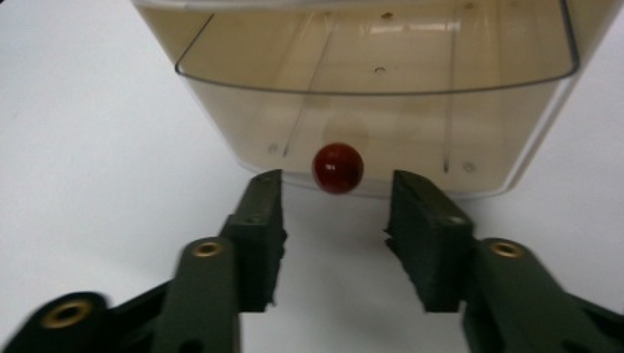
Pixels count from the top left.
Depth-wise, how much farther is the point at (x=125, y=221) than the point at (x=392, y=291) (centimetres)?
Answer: I'd say 5.2 cm.
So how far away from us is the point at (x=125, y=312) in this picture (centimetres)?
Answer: Close to 6.1 cm.
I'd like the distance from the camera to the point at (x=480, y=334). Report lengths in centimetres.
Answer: Somewhere near 6.3 cm.
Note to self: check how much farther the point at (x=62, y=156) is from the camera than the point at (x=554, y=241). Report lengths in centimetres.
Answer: Looks like 10.2 cm.
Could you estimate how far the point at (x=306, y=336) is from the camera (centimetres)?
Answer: I'd say 13.3 cm.
